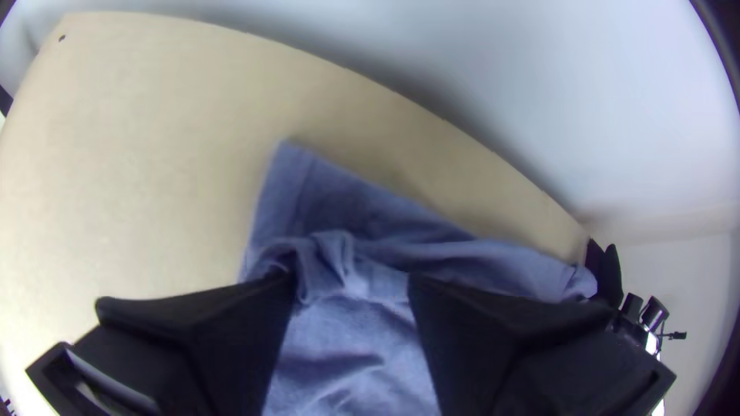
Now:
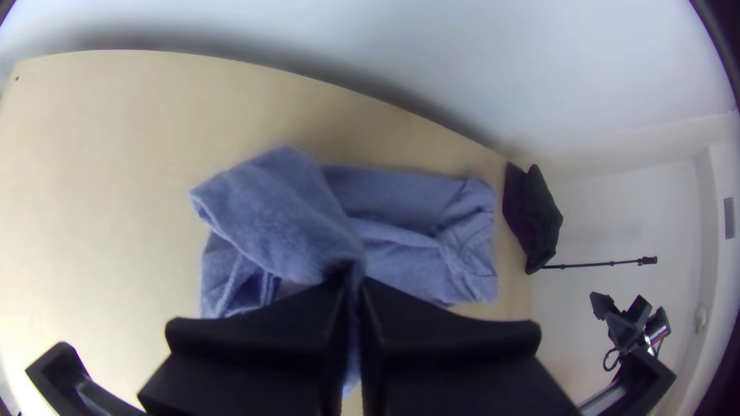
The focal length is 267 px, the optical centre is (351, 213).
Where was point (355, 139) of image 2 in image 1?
[517, 228]
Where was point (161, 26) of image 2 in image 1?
[293, 19]
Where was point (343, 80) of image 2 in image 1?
[477, 138]
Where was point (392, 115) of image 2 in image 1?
[538, 198]
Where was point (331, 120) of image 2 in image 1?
[504, 205]
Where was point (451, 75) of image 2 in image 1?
[573, 152]
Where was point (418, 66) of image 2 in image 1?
[551, 140]
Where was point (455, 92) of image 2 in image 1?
[567, 167]
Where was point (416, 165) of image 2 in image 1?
[546, 252]
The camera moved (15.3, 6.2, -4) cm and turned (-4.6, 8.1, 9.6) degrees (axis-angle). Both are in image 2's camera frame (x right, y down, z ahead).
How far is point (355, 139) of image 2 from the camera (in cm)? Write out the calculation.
In image 1: (517, 228)
Lens distortion: too large to triangulate
Depth by eye ~ 34.1 cm
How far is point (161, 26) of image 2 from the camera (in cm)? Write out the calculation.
In image 1: (293, 19)
Lens distortion: too large to triangulate
Depth by eye ~ 24.8 cm
